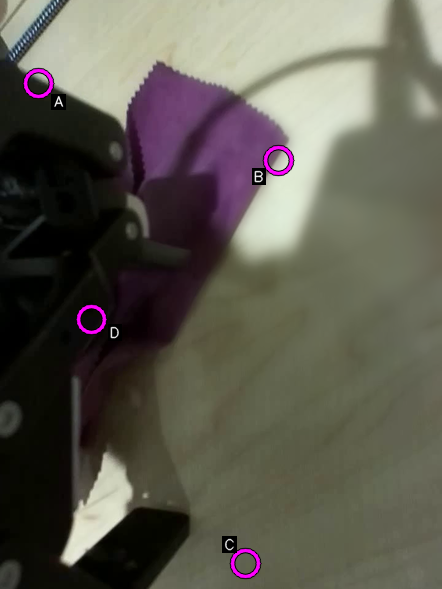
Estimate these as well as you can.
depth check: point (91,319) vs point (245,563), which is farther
Of point (91,319) and point (245,563), the more distant from the viewpoint is point (245,563).
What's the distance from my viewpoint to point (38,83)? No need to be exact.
Along the camera's viewing axis, point (38,83) is 3 in out.
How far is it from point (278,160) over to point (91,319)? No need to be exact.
The 3D distance between point (278,160) and point (91,319) comes to 4 in.
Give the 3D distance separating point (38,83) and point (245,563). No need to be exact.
From point (38,83) to point (245,563) it is 6 in.
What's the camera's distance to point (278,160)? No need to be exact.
The distance between the lens and point (278,160) is 7 in.
